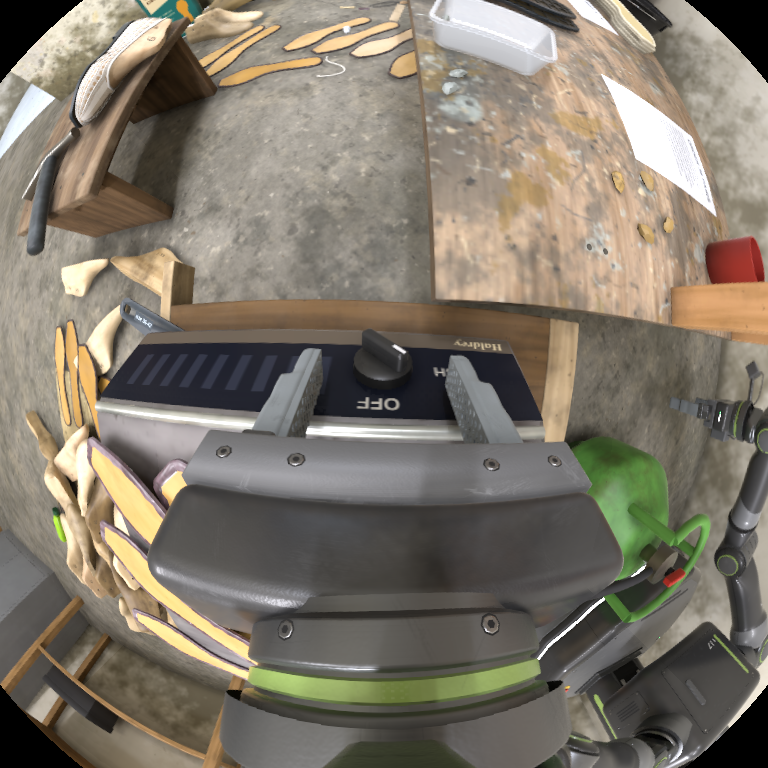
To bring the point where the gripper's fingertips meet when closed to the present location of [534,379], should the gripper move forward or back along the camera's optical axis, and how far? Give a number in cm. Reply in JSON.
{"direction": "forward", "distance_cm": 10.7}

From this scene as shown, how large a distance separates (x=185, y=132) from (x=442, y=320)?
666mm

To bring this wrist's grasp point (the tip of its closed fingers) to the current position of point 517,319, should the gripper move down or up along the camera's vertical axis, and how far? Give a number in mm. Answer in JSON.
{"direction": "up", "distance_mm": 53}

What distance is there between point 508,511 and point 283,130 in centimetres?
61.1

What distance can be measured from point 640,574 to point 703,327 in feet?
0.988

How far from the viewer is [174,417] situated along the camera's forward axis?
0.504 ft

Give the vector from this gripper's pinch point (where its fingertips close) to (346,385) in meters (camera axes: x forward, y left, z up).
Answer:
(0.019, 0.024, -0.010)

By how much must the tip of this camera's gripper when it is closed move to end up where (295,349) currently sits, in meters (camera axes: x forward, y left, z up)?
(0.042, 0.065, 0.016)

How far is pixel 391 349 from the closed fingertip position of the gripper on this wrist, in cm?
1.5

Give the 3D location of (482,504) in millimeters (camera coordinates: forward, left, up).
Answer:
(61, -23, -28)

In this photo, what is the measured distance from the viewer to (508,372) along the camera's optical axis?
0.201m

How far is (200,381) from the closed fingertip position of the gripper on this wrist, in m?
0.129

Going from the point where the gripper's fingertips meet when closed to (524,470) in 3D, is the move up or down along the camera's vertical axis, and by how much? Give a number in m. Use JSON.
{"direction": "down", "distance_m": 0.032}

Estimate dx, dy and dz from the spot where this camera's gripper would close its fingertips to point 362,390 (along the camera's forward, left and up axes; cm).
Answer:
(1.6, 1.4, -1.3)

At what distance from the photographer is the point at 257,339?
8.39 inches

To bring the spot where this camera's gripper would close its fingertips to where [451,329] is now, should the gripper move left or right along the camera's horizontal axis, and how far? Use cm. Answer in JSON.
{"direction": "right", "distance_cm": 6.1}

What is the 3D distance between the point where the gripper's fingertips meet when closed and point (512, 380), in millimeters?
96

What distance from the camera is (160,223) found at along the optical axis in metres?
0.385

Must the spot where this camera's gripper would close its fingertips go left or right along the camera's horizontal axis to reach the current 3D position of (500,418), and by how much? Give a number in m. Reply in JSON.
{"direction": "right", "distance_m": 0.045}

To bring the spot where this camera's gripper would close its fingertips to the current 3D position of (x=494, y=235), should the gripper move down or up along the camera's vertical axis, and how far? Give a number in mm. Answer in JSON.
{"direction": "up", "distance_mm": 96}
